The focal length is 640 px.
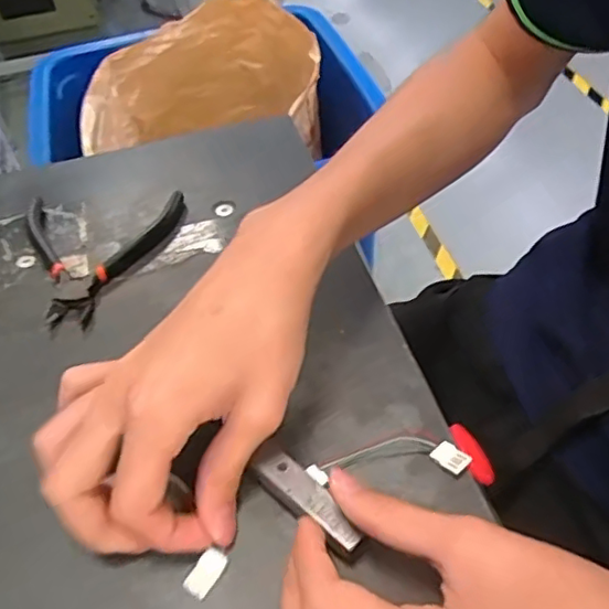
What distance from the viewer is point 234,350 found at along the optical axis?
27.5 centimetres

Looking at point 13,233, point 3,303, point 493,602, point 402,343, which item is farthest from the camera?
point 13,233

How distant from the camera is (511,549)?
234 millimetres

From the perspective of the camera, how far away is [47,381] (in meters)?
0.362

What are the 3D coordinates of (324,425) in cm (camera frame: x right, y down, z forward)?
(1.1, 6.2, 33.3)

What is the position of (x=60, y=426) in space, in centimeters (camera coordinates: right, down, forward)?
(-10.5, 5.2, 28.7)

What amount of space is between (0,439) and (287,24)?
0.797 meters

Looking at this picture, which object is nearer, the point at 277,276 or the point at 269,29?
the point at 277,276

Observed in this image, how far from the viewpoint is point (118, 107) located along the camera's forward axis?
2.993 ft

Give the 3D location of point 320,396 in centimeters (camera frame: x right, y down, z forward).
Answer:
(0.9, 4.9, 34.4)

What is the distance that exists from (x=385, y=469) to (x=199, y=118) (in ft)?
2.908

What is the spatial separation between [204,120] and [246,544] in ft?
2.986

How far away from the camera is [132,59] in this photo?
0.911 m

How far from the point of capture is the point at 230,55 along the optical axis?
1.029m

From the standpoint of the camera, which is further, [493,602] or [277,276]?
[277,276]

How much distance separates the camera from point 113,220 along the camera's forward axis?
453mm

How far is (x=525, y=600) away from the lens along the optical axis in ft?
0.706

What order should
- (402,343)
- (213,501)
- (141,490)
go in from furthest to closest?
1. (402,343)
2. (213,501)
3. (141,490)

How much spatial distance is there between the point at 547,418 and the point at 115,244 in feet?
1.050

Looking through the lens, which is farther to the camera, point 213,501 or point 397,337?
point 397,337

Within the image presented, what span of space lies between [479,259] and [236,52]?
628mm

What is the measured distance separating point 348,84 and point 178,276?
612 millimetres

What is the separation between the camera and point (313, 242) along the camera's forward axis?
29.9 centimetres
